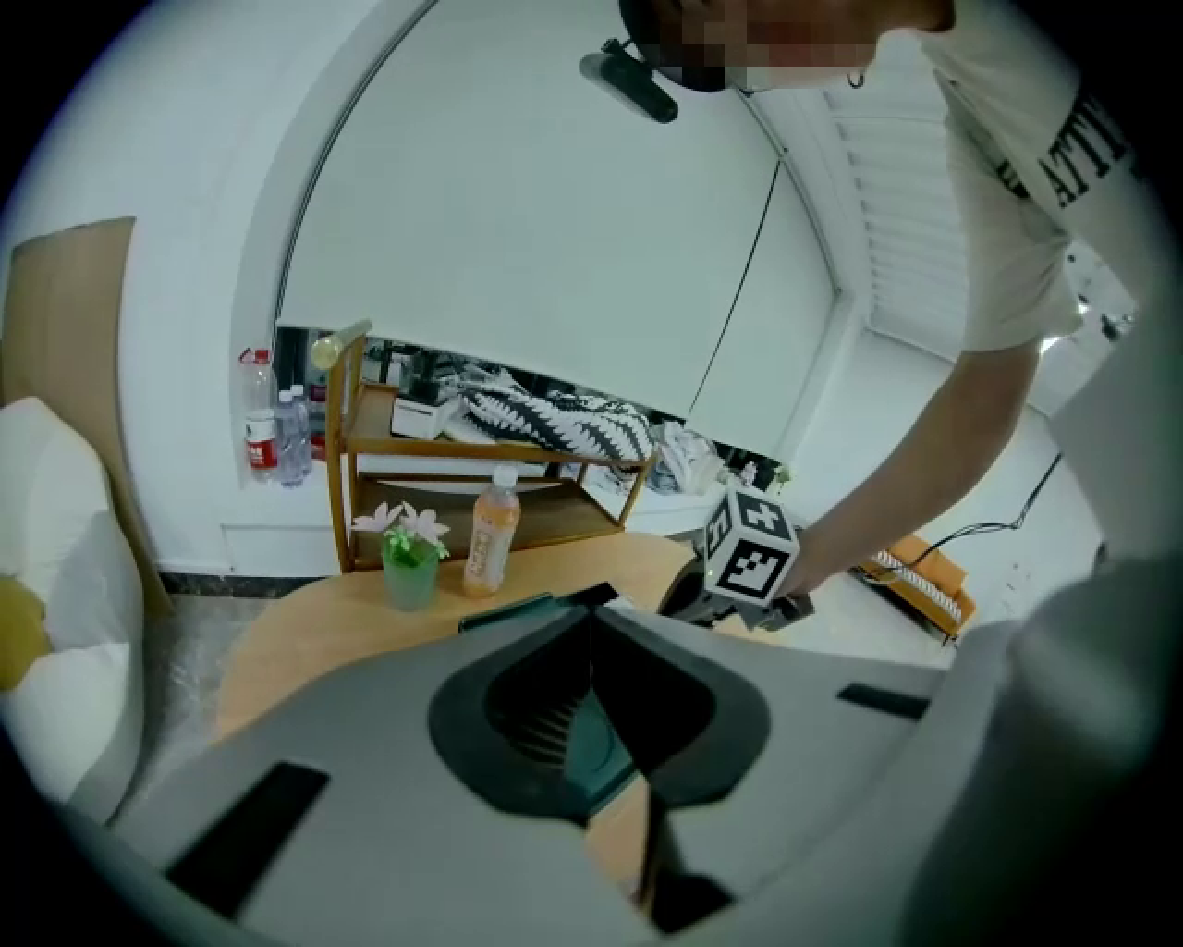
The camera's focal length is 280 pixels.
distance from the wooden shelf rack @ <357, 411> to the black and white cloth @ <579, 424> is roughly 40 centimeters
